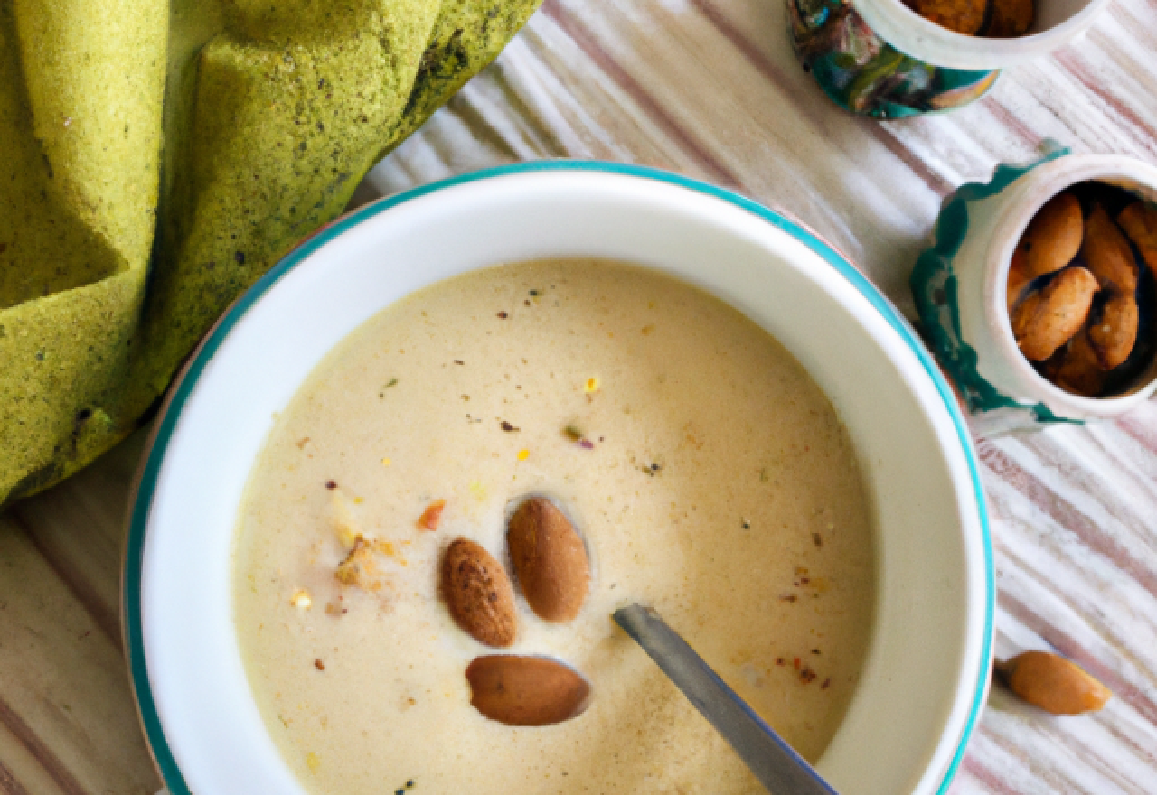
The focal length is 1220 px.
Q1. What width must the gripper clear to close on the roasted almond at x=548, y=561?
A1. The roasted almond at x=548, y=561 measures 13mm across.

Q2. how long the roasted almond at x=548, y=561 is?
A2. The span of the roasted almond at x=548, y=561 along its longest direction is 23mm.

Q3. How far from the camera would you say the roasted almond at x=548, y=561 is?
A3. The estimated depth of the roasted almond at x=548, y=561 from the camera is 219mm.

